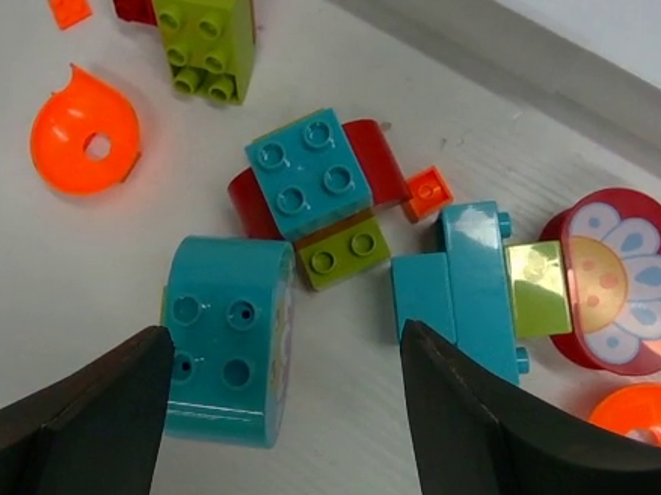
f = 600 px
Query: If the camera had to dodge the yellow-green lego at pixel (204, 12), which way should it dodge, right or left?
Result: right
Query: Turning the picture a quarter turn clockwise, is the red lego at pixel (365, 135) then below or above the yellow-green lego at pixel (204, 12)?
Result: below
Query: Which way should a virtual pan shift the view, right or left, so that the green brick at pixel (536, 266) drifts toward the centre?
Result: right
Query: If I put my fingers on the right side of the red lego at pixel (365, 135), from the camera's view, are they between the red lego at pixel (365, 135) and the green brick at pixel (536, 266)?
Result: yes
